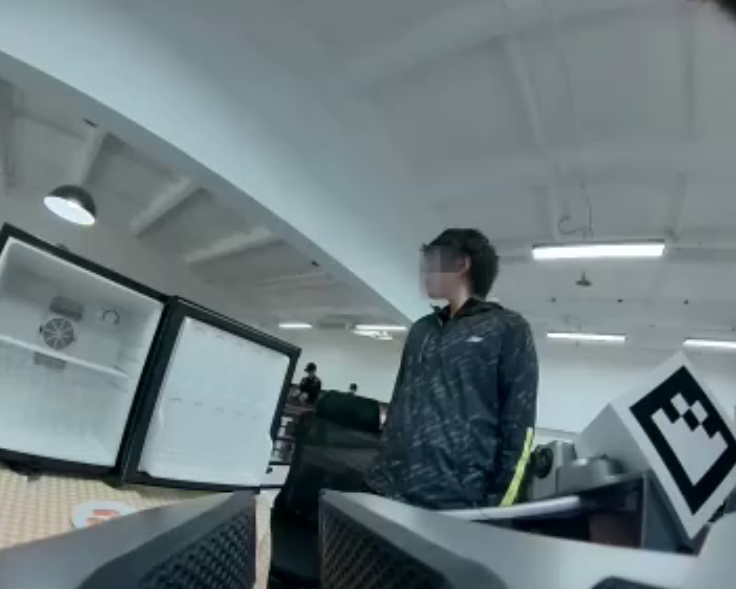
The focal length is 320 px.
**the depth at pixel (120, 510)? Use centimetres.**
about 40.1 centimetres

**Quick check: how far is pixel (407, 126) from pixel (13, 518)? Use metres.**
about 3.393 metres

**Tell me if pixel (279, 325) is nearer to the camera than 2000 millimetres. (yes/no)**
no

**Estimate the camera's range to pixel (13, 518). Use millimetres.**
about 217 millimetres

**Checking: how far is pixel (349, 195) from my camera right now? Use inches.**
about 106.8 inches

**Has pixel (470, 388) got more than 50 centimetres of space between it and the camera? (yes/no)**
yes

